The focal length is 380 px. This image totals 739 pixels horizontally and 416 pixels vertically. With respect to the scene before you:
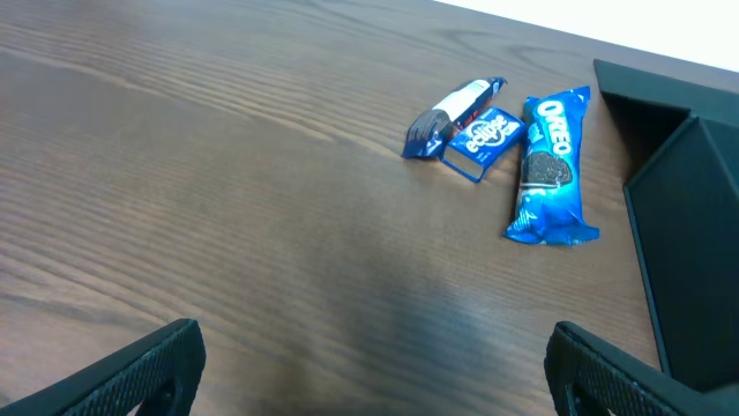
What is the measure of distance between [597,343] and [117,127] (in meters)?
0.349

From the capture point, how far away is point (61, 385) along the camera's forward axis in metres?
0.061

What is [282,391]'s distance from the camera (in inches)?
7.58

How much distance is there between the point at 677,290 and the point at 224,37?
0.457 meters

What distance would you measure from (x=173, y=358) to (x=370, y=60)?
1.252 ft

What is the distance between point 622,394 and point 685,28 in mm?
636

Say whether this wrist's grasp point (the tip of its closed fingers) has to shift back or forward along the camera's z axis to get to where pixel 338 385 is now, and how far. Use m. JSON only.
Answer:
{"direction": "forward", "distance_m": 0.102}

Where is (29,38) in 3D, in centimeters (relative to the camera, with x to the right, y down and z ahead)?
(-33.5, -16.6, 36.2)

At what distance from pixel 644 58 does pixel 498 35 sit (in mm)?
205

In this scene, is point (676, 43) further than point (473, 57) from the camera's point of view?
Yes

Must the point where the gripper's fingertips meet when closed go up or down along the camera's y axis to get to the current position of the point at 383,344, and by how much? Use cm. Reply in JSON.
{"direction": "down", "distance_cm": 4.4}

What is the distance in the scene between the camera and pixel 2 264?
218 millimetres

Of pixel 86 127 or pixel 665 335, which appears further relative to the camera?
pixel 86 127

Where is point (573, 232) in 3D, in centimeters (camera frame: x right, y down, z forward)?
(13.8, 1.6, 25.7)

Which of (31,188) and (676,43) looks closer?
(31,188)

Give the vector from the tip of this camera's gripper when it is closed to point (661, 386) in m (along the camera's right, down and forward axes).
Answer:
(0.050, -0.004, -0.033)

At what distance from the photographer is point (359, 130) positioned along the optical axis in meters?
0.332

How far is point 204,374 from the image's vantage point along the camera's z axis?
0.193 metres

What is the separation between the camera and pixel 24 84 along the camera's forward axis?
319 mm

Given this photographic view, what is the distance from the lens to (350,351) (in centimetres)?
20.9

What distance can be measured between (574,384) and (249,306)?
181 millimetres

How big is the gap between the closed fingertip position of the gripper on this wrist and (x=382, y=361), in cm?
12.4

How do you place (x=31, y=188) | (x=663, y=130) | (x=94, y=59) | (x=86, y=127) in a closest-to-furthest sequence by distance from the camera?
(x=31, y=188) < (x=86, y=127) < (x=94, y=59) < (x=663, y=130)

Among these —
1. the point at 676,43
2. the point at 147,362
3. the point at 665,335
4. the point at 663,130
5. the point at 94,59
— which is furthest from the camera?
the point at 676,43

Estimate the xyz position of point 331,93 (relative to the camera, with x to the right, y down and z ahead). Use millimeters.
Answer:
(-39, -112, 361)

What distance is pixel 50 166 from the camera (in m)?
0.266

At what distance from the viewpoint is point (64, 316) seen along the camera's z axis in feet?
0.667
